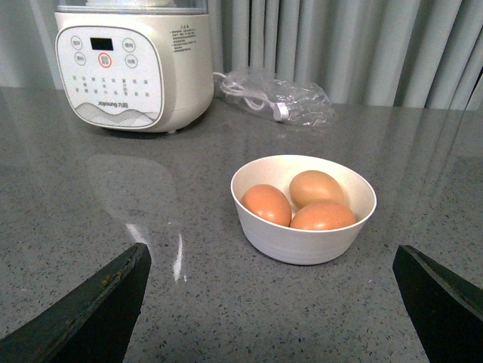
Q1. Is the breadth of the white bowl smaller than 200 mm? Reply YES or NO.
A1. YES.

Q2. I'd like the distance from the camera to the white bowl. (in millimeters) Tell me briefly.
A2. The white bowl has a depth from the camera of 217 mm.

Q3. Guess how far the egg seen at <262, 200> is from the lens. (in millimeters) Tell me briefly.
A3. The camera sees the egg seen at <262, 200> at a depth of 246 mm.

